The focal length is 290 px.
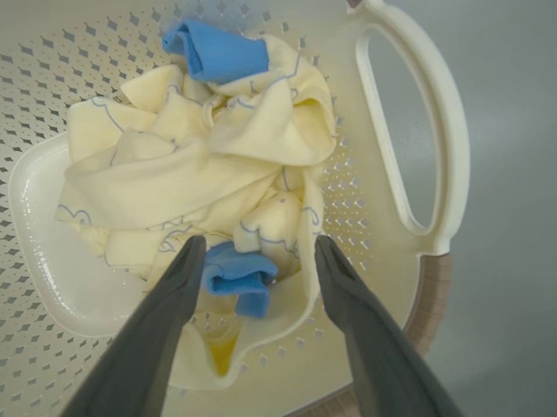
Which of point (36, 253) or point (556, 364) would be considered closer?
point (36, 253)

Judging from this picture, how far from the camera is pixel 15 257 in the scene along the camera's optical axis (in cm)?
22.8

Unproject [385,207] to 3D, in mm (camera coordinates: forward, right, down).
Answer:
(139, 51, 0)

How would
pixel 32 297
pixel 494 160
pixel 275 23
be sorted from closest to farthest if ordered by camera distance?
pixel 275 23
pixel 32 297
pixel 494 160

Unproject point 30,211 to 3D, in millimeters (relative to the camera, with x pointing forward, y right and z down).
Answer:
(242, -228, 3)

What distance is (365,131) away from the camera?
0.135 meters

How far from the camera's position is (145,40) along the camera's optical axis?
150mm

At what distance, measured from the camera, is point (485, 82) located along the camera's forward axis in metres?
0.312

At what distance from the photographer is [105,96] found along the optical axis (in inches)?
7.29

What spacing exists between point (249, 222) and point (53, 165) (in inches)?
7.74

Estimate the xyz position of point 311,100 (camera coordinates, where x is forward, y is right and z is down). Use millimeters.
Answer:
(153, 18, -58)

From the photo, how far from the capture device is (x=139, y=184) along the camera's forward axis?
0.531ft

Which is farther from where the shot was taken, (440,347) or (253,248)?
(440,347)

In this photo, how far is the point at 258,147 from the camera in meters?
0.143

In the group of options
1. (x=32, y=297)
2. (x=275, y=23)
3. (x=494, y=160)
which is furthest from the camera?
(x=494, y=160)

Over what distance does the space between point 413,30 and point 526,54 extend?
34.6 cm

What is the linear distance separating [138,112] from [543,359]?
51.6cm

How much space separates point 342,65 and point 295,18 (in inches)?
1.29

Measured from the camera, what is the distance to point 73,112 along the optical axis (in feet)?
0.587

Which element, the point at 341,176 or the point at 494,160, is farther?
the point at 494,160

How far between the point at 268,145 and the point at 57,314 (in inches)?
10.17

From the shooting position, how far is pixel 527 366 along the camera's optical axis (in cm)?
34.7

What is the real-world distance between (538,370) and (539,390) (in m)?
0.029
